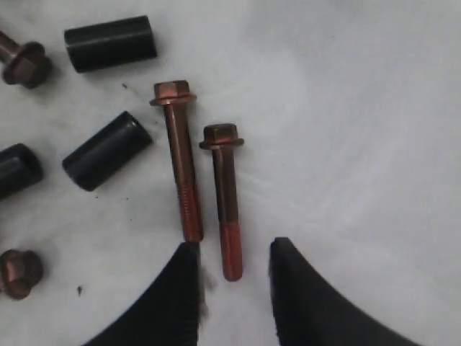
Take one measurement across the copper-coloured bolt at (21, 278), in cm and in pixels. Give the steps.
Real span ≈ 2.0 cm
Opposite edges: (21, 251), (21, 299)
Span in the image = 299 − 251 = 48 px
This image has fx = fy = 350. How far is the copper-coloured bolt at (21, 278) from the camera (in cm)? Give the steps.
Depth = focal length × real span ÷ span in the image = 350 × 2.0 ÷ 48 = 14.6 cm
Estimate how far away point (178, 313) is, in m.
0.08
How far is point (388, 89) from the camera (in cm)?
18.7
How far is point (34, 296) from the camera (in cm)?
15.8
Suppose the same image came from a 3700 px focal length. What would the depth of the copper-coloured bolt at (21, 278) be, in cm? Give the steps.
Depth = focal length × real span ÷ span in the image = 3700 × 2.0 ÷ 48 = 154.2 cm
